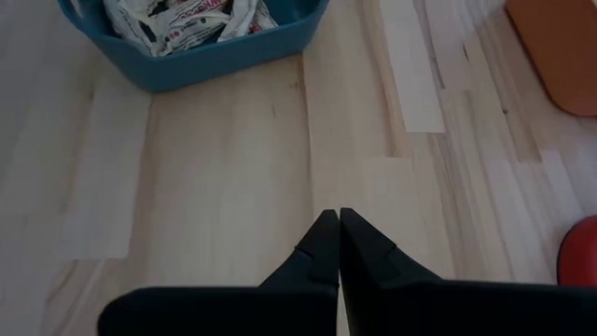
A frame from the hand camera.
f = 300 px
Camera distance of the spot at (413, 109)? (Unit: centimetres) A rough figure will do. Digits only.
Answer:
30
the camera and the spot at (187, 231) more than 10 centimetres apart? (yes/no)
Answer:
yes
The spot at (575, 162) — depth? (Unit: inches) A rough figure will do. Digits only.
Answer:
12
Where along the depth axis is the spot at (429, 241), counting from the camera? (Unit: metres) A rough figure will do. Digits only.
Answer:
0.25
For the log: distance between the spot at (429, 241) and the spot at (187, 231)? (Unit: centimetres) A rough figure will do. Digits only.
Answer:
19
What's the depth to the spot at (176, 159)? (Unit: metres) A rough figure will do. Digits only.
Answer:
0.25
